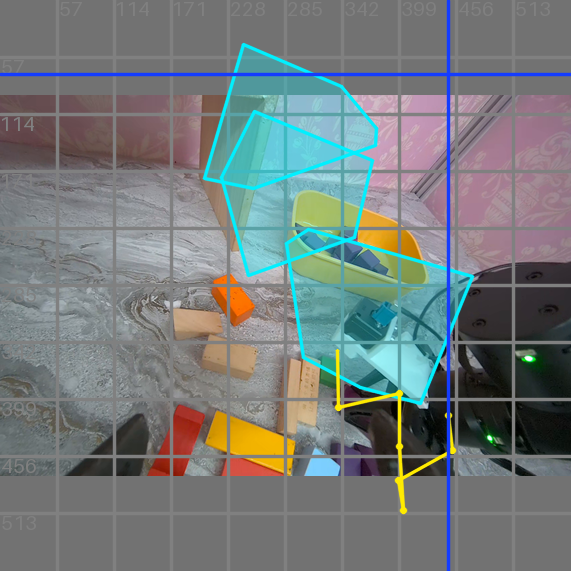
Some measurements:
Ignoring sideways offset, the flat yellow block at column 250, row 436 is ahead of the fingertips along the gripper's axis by 8.4 cm.
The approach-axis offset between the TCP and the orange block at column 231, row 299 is 20.1 cm.
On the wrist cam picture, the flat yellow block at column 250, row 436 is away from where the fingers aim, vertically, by 13.9 cm down.
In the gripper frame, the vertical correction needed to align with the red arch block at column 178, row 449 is 13.1 cm down.
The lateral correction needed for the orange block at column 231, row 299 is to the left.
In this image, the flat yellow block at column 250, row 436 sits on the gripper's left.
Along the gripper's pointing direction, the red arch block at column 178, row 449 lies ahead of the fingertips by 6.7 cm.
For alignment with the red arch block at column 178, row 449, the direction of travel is left.
